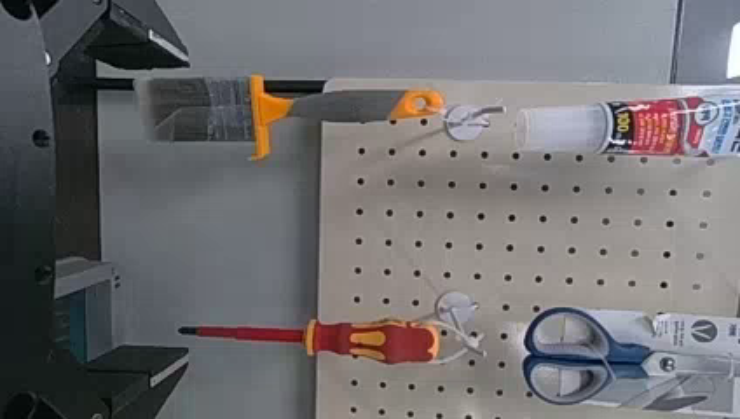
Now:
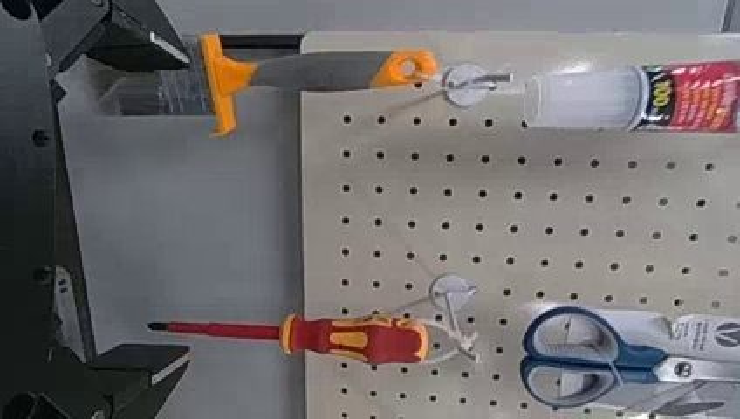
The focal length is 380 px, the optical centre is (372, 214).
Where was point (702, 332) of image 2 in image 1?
[680, 329]
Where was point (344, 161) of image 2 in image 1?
[358, 188]
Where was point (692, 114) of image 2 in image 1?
[648, 139]
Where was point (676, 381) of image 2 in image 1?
[662, 376]
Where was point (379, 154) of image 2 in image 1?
[390, 182]
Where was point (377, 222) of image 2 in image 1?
[387, 242]
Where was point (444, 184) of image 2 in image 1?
[447, 207]
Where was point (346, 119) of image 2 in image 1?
[361, 151]
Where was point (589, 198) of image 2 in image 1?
[573, 219]
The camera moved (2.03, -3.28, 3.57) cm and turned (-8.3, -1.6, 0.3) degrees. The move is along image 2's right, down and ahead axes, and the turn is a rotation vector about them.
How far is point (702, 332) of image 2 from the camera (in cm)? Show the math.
Match in image 1: (680, 329)
Lens distortion: small
Without the rotation = (680, 329) rotated by (8.3, 1.6, -0.3) degrees = (688, 271)
Disparity in y = 271 − 332 = -61 px
Pixels from centre = 271 − 214 = 57 px
Depth = (focal length × move down − pixels from centre × move ahead) ÷ disparity = (380 × (-3.28) − 57 × 3.57) ÷ (-61) = (-1246.4 − 203.49) ÷ (-61) = -1449.89 ÷ (-61) = 23.8 cm
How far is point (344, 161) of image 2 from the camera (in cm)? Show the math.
Match in image 1: (358, 188)
Lens distortion: small
Without the rotation = (358, 188) rotated by (8.3, 1.6, -0.3) degrees = (368, 132)
Disparity in y = 132 − 161 = -29 px
Pixels from centre = 132 − 214 = -82 px
Depth = (focal length × move down − pixels from centre × move ahead) ÷ disparity = (380 × (-3.28) − (-82) × 3.57) ÷ (-29) = (-1246.4 − (-292.74)) ÷ (-29) = -953.66 ÷ (-29) = 32.9 cm
